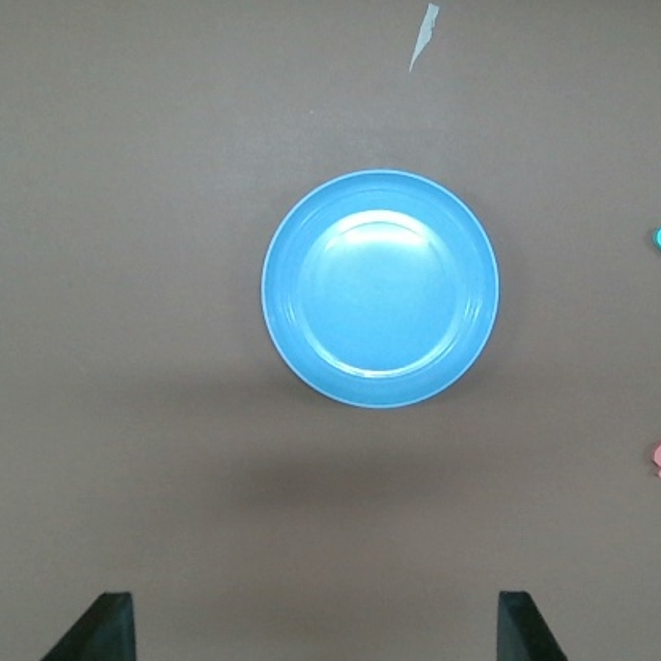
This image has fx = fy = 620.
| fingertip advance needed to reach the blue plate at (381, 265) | 15 in |
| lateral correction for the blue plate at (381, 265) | Right |
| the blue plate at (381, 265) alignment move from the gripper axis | Right by 1 in and up by 5 in |
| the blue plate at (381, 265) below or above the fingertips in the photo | Above |
